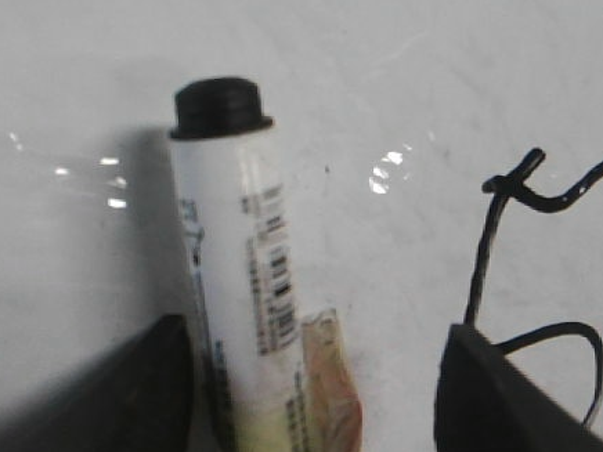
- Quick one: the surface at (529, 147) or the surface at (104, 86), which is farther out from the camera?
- the surface at (529, 147)
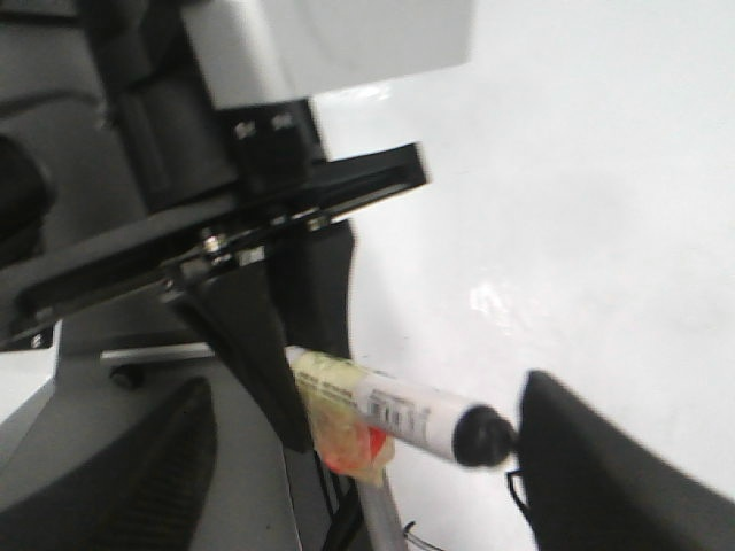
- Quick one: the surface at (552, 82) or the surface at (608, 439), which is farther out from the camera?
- the surface at (552, 82)
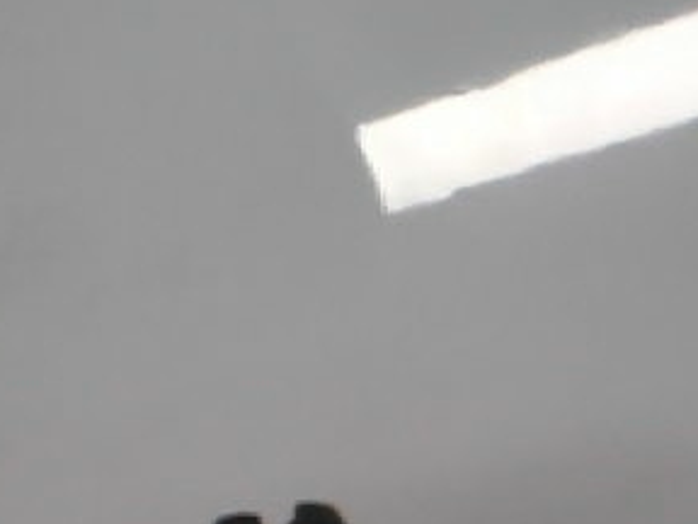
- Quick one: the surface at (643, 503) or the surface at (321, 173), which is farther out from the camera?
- the surface at (321, 173)
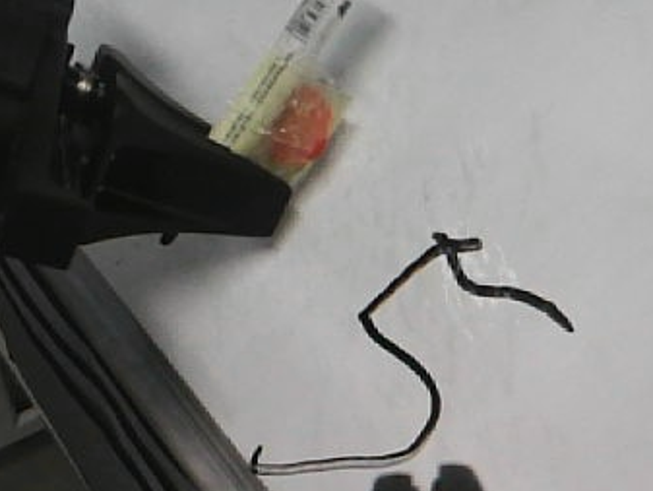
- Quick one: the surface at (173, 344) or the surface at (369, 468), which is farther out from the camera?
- the surface at (173, 344)
